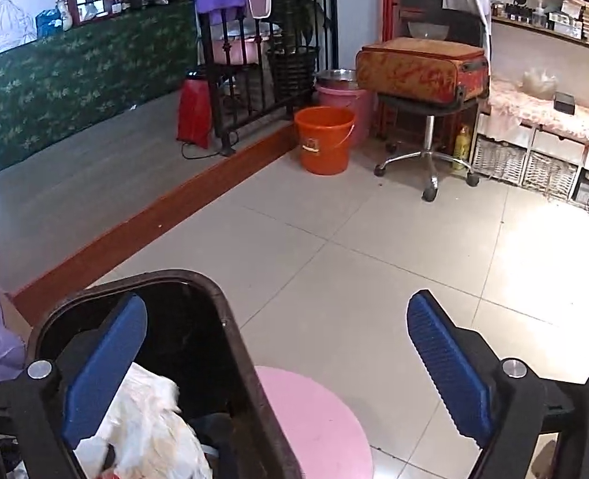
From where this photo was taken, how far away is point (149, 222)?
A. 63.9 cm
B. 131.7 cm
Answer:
B
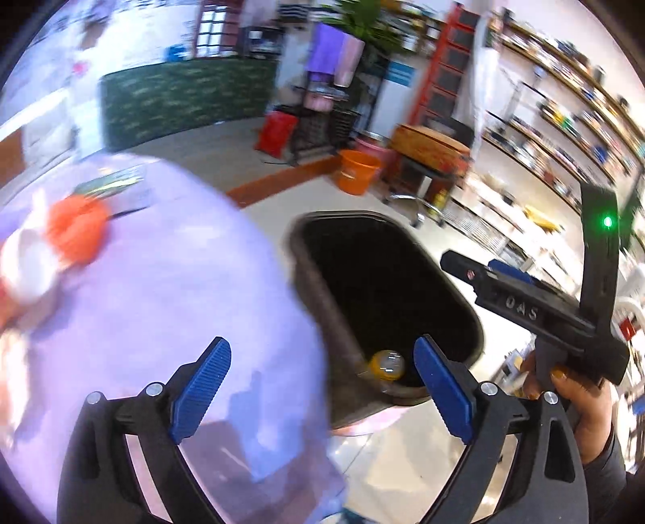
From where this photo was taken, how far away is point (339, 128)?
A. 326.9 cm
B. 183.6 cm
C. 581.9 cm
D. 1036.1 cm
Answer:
B
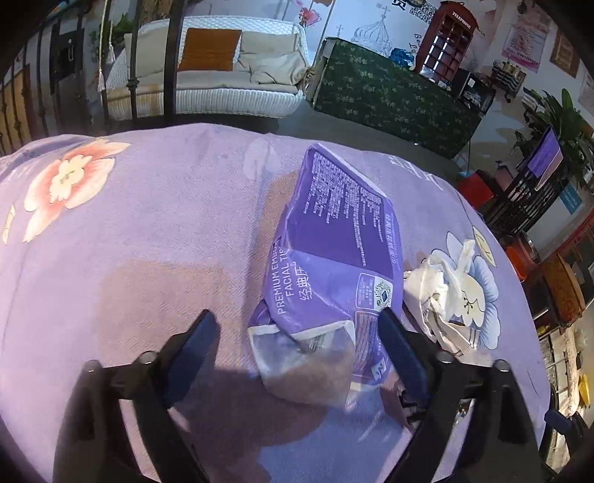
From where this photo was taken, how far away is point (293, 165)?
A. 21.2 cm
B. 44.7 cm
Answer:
A
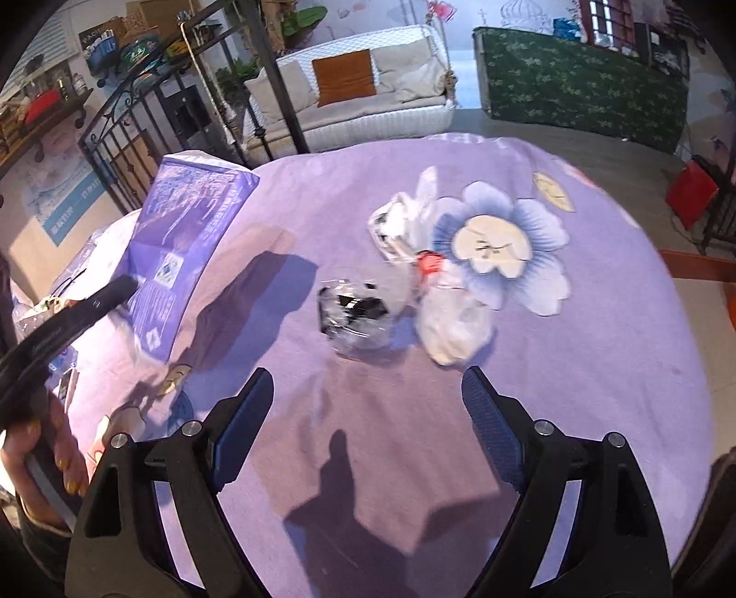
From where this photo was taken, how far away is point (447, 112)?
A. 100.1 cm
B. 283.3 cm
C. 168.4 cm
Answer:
A
